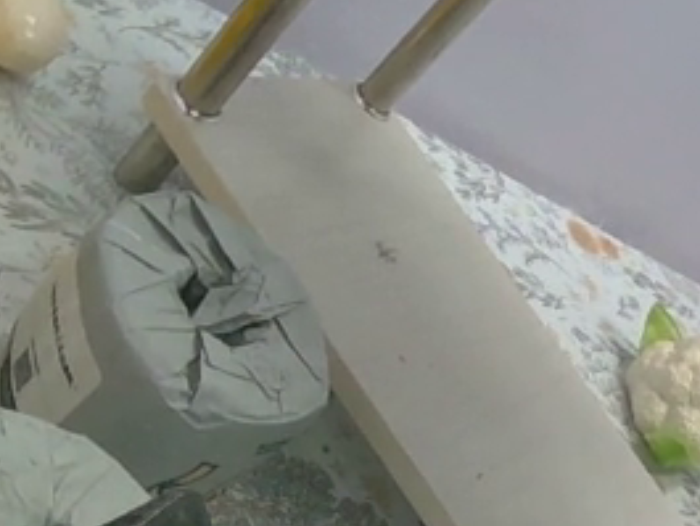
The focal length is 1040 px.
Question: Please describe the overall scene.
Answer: A long, pale board with metal rods through one end lies diagonally across a surface with a grey leafy pattern. A wrapped roll with a label on its side rests beside the board, and part of another pale wrapped object is visible in the lower left corner. A cauliflower with green leaves is at the right edge, a rounded cream-coloured object is at the upper left, and a plain pale purple-grey area fills the upper right.

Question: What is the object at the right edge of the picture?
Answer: A cauliflower

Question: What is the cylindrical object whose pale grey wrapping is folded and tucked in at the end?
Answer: A paper-wrapped roll

Question: Report the depth value at the cauliflower @ (698, 392). (Unit: cm)
Answer: 76.7cm.

Question: Need depth of the spot at (14, 91) from the camera. (Unit: cm)
Answer: 60.5cm.

Question: depth of the spot at (579, 268)
(Unit: cm)
Answer: 91.5cm.

